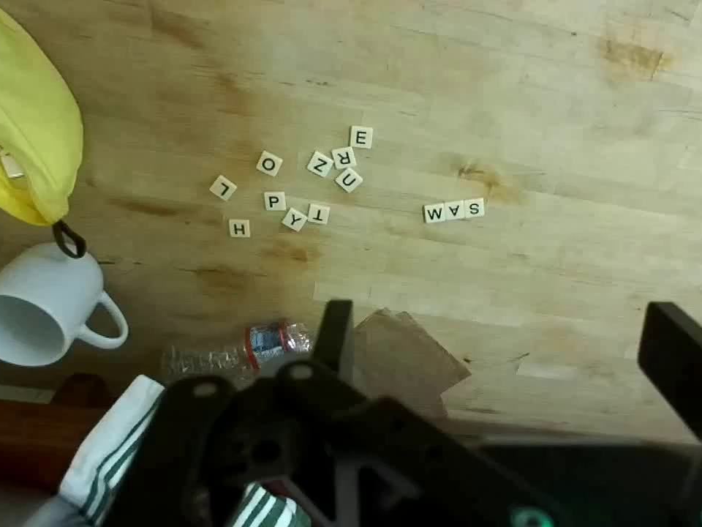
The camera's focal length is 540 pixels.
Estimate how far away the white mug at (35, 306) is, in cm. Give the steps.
Actual size ~ 9.5 cm
Edge pixels: (13, 260), (61, 358)
Apparent size = sqrt((61 - 13)**2 + (358 - 260)**2) = 109 px
Distance = focal length * actual size / apparent size = 540 * 9.5 / 109 = 47.1 cm
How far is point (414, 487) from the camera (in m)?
0.078
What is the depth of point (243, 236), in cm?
52.6
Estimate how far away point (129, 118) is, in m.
0.460
